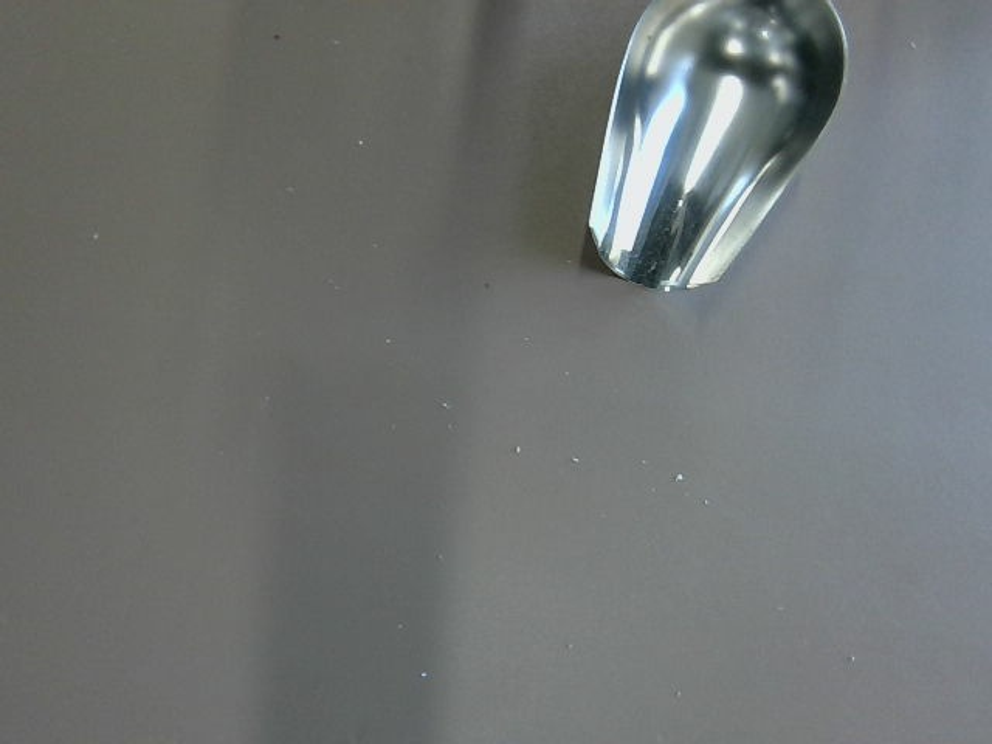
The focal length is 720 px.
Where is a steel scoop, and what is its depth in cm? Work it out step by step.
Pixel: (729, 86)
Endpoints: (610, 116), (802, 157)
Size in pixels = √((802 - 610)² + (157 - 116)²) = 196 px
Real size ≈ 9.1 cm
Distance = focal length × real size / size in pixels = 720 × 9.1 / 196 = 33.4 cm
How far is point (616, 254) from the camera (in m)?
0.346
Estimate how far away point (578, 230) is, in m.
0.360
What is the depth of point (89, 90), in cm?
36.8
